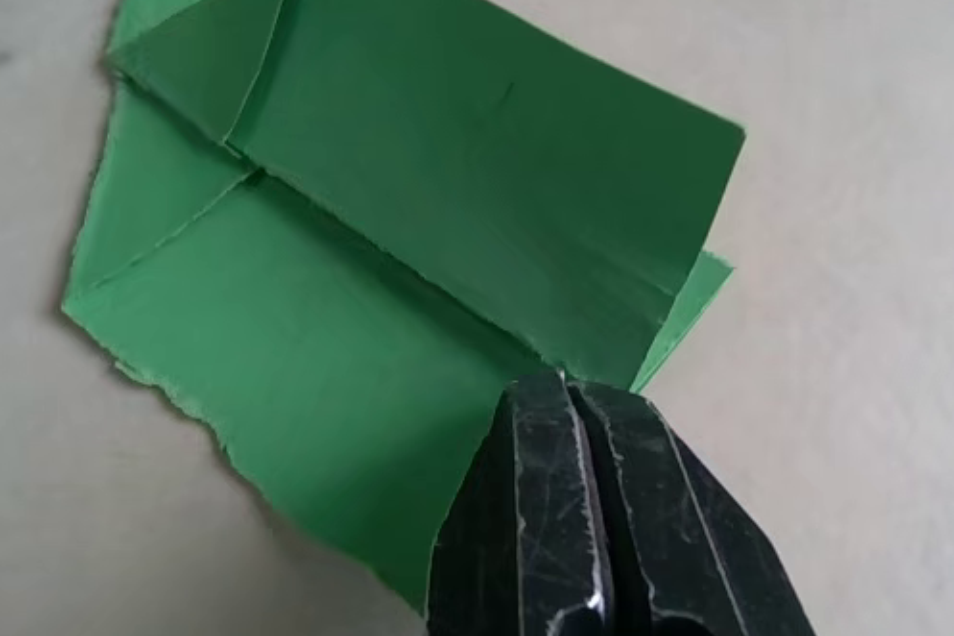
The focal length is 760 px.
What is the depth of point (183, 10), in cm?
14.0
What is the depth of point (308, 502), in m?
0.101
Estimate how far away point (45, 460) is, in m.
0.105
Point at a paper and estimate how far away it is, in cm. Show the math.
Location: (375, 206)
Edges: (247, 477), (483, 3)
Apparent span = √((483 - 247)² + (477 - 3)²) = 530 px
Actual span ≈ 7.9 cm
Depth = focal length × actual span / apparent span = 760 × 7.9 / 530 = 11.3 cm
